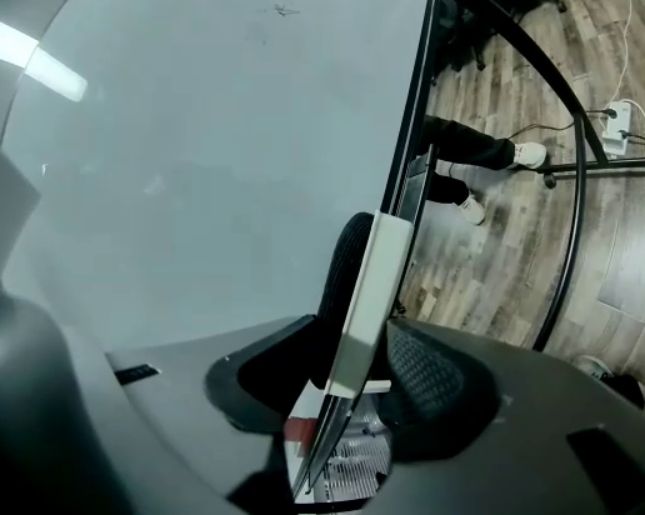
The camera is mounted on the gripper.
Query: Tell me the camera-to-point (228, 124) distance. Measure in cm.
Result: 11.7 cm
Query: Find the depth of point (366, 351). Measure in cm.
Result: 9.5 cm
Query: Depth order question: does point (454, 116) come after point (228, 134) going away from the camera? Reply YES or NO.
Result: YES
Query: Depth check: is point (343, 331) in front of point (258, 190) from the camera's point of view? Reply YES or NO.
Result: YES
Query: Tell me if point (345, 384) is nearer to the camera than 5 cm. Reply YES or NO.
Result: NO
